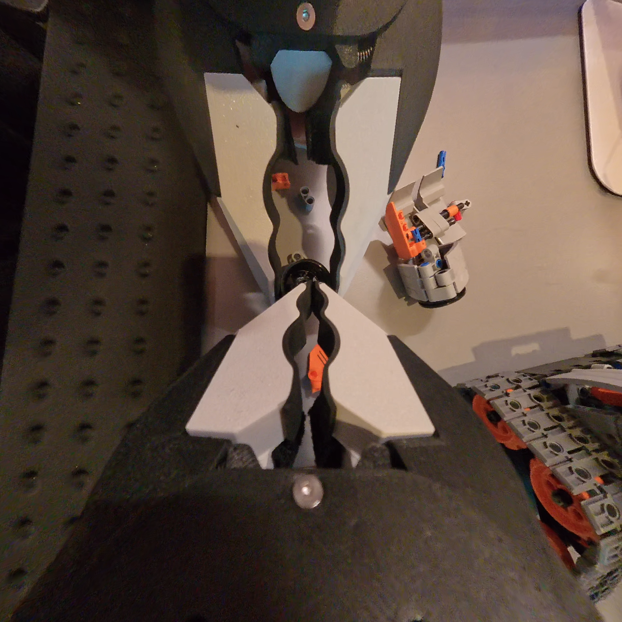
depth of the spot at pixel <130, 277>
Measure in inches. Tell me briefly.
About 5.9 inches.
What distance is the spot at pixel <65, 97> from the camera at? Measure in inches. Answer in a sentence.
It's about 6.3 inches away.
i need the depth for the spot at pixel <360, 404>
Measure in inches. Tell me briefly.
Approximately 2.8 inches.
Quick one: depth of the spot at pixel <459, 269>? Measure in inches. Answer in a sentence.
The depth is 6.2 inches.
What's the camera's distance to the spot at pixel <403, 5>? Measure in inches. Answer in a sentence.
The depth is 3.3 inches.
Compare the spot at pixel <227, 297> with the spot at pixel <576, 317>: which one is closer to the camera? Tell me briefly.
The spot at pixel <227, 297>, it seems.
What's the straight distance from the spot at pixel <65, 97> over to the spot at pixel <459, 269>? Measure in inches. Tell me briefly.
About 10.3 inches apart.
